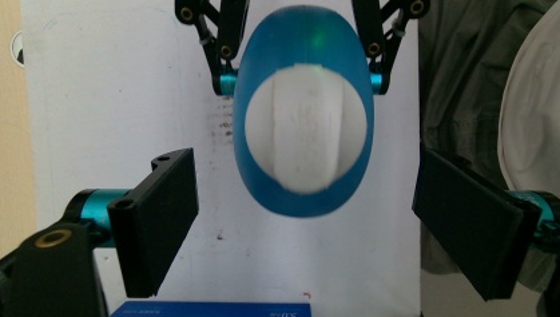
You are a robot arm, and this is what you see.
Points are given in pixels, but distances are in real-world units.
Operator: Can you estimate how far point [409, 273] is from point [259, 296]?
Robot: Roughly 194 millimetres in a straight line.
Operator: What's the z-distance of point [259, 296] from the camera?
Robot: I'd estimate 373 millimetres.
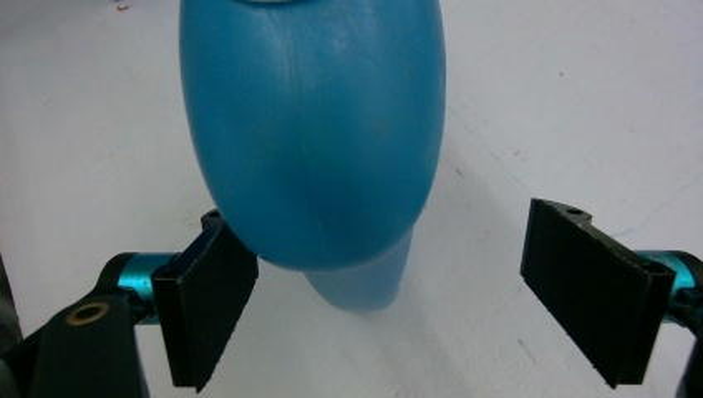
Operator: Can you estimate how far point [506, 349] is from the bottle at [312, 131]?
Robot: Roughly 180 millimetres in a straight line.
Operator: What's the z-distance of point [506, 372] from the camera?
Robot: I'd estimate 184 millimetres.
